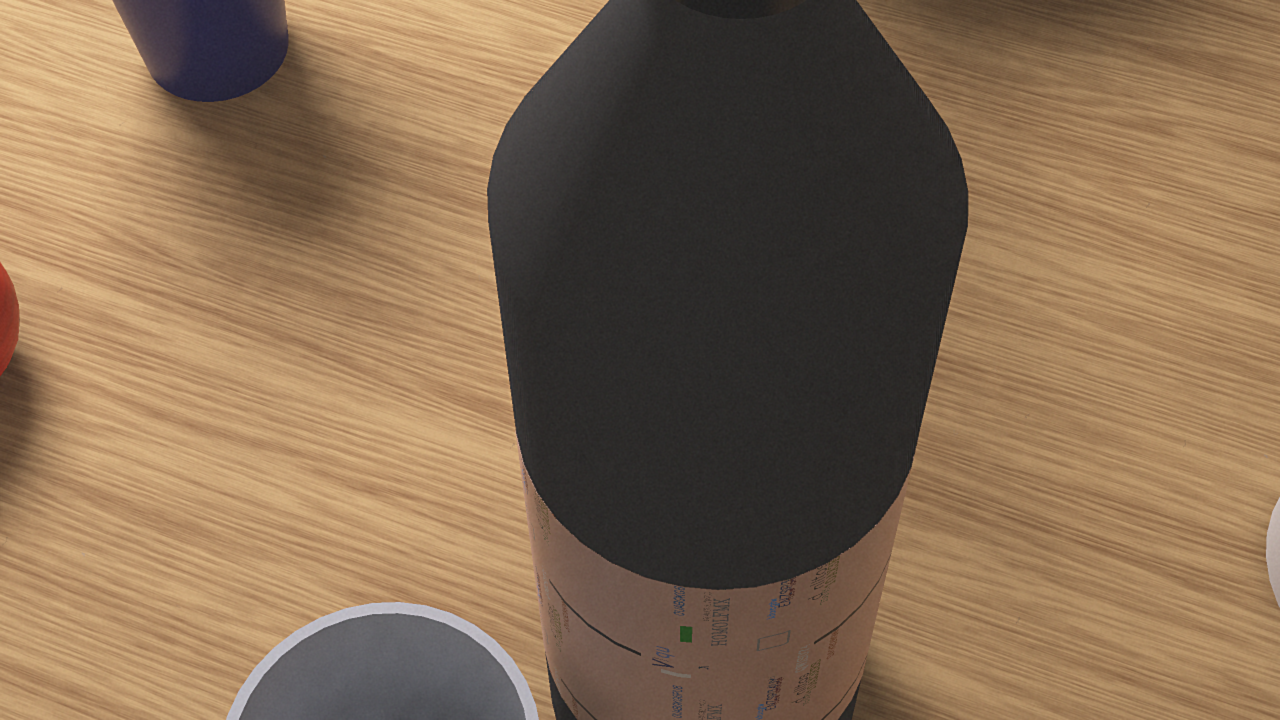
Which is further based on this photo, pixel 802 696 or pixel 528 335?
pixel 802 696

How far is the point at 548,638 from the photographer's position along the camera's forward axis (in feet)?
1.563

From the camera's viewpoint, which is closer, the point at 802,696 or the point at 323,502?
the point at 802,696

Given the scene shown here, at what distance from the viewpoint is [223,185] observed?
63.7 centimetres

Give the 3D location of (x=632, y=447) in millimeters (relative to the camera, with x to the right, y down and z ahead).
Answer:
(-1, 16, 344)

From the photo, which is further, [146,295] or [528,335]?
[146,295]

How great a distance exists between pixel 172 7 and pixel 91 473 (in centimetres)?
15.3

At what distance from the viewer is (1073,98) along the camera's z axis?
2.144 ft

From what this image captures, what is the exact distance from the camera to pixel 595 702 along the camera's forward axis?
468 millimetres

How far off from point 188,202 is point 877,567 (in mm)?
311

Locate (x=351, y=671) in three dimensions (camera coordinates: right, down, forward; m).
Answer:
(-0.075, 0.081, 0.492)

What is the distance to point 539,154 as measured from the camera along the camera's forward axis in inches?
12.79

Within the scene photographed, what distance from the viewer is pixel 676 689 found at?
1.428ft

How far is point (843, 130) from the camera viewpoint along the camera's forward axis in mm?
303

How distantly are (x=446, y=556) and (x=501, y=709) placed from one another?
79 millimetres

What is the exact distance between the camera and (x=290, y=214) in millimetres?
630

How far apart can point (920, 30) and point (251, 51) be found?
0.769 feet

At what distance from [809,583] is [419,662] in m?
0.140

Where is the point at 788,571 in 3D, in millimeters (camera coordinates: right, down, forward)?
(30, 43, 385)

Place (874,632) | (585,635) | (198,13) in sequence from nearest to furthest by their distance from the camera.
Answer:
(585,635), (874,632), (198,13)

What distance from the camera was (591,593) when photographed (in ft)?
1.350

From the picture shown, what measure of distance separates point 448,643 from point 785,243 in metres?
0.206

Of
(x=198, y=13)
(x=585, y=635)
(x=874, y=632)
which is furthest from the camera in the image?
(x=198, y=13)
